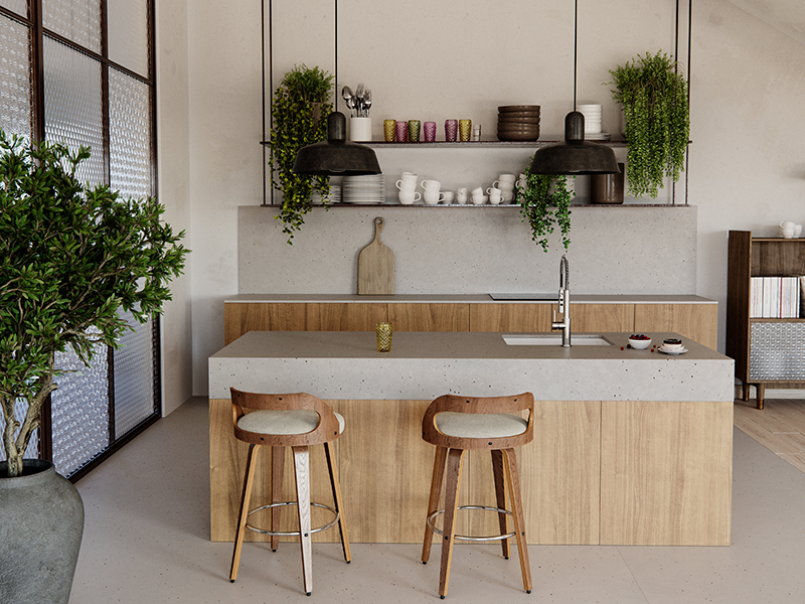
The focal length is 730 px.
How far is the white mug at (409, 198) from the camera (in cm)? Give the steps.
Edge pixels: (398, 197), (421, 197)
Physical span: about 17.9 cm
Apparent span = 421 - 398 = 23 px
Distance from the camera = focal length * physical span / apparent span = 730 * 17.9 / 23 = 568.1 cm
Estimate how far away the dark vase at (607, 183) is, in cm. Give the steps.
Edge pixels: (619, 162), (618, 204)
Physical span: about 31.8 cm
Apparent span = sqrt((619 - 618)^2 + (204 - 162)^2) = 42 px
Distance from the camera = focal length * physical span / apparent span = 730 * 31.8 / 42 = 552.7 cm
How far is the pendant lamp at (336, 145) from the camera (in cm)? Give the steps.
Edge pixels: (292, 170), (381, 170)
Physical span: about 38.0 cm
Apparent span = 381 - 292 = 89 px
Distance from the camera = focal length * physical span / apparent span = 730 * 38.0 / 89 = 311.7 cm
